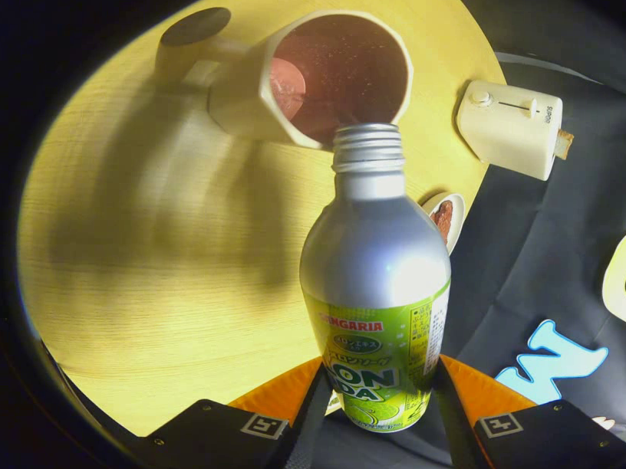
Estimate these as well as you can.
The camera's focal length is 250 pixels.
How far is the spot at pixel (x=274, y=292) from where the picture was taken? Tell me briefly.
=> I'd estimate 0.299 m.
how much farther is the spot at pixel (x=526, y=167) compared to the bottle at pixel (x=377, y=281)
Tell me briefly.
=> Around 0.245 m, I think.
How far from the camera would you say the small plate at pixel (x=458, y=216) is? Tell me briefly.
=> About 0.471 m.
Could you estimate how far the spot at pixel (x=288, y=274) is from the camera? Tell me briefly.
=> Depth: 0.302 m.
Depth reading at the toaster at pixel (x=510, y=128)? Tell me briefly.
=> 0.262 m or so.
